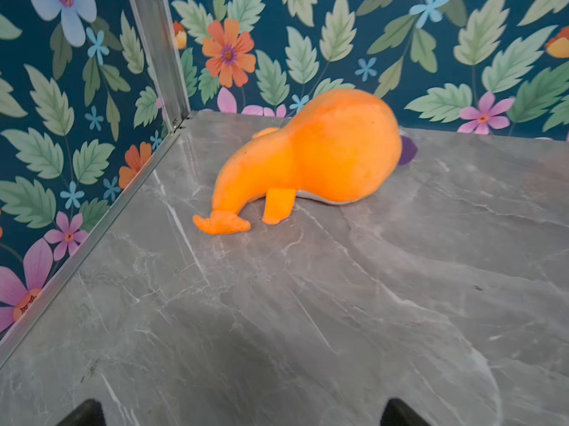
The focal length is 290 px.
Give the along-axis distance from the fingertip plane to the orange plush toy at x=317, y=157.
Close to 226mm.
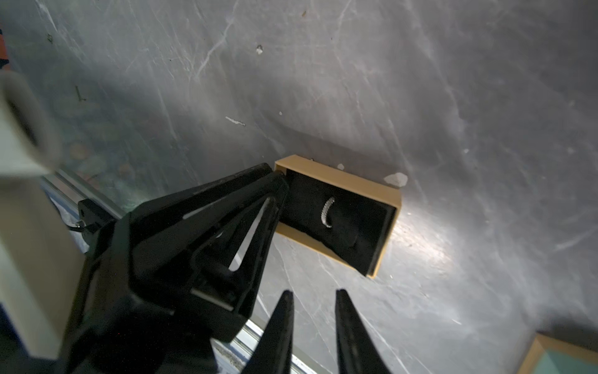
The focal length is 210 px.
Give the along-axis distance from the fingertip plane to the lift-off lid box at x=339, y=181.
Close to 54mm.
